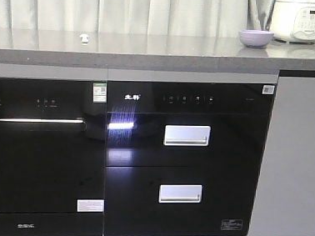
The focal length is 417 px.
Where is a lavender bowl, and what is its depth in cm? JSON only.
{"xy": [257, 37], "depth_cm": 156.5}
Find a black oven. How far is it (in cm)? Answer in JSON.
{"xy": [18, 157], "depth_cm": 146.9}
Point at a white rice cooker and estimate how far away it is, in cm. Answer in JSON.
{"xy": [300, 16], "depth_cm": 175.2}
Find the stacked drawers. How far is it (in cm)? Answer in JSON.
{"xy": [184, 166], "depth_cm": 155.1}
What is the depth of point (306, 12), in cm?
174.7
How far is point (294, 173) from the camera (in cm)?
159.9
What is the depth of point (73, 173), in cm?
151.9
